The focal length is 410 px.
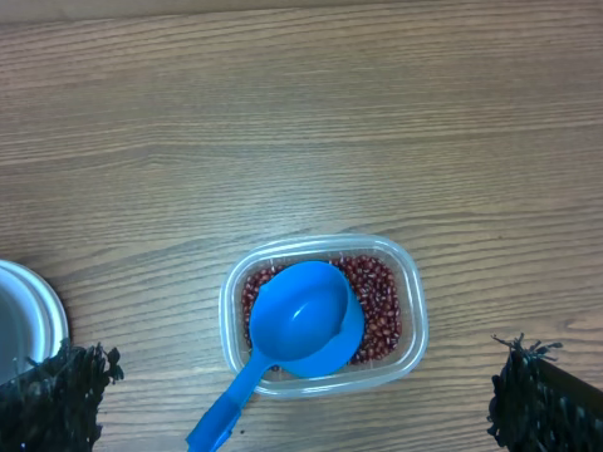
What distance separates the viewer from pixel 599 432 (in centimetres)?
6.5

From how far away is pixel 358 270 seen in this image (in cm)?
35.6

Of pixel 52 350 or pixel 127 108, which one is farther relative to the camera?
pixel 127 108

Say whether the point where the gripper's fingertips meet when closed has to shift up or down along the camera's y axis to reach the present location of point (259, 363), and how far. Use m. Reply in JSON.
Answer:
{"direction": "down", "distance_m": 0.065}

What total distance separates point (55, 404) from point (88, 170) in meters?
0.379

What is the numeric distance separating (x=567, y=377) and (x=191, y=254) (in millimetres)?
353

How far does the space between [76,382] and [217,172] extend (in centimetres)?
34.1

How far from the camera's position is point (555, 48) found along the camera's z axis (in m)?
0.462

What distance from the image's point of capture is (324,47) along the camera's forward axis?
448 mm

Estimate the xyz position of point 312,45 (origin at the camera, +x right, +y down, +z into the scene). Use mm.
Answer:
(12, -199, 447)

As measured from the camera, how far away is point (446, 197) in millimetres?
418

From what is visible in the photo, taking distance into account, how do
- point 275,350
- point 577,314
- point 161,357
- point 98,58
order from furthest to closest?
1. point 98,58
2. point 577,314
3. point 161,357
4. point 275,350

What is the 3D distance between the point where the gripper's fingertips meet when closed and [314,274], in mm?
233

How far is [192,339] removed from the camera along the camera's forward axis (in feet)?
1.238

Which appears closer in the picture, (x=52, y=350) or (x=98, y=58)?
(x=52, y=350)

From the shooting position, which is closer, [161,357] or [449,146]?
[161,357]

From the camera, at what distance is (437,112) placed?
43.8cm

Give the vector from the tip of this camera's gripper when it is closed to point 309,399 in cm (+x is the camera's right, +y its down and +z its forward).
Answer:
(0.7, 12.4, 27.6)

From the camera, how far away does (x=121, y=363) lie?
370 millimetres

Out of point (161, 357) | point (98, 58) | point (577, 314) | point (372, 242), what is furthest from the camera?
point (98, 58)

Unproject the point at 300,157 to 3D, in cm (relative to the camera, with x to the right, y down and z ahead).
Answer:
(-0.1, -7.0, 41.9)

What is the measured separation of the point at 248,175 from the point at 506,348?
11.98 inches

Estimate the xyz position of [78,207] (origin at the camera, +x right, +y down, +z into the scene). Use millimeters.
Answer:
(-218, -18, 398)

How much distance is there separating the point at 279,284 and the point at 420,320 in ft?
0.379

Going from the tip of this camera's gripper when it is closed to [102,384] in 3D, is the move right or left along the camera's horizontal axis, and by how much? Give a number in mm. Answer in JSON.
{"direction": "left", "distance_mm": 49}

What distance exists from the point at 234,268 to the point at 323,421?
0.168m

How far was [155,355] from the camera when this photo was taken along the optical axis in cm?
37.3
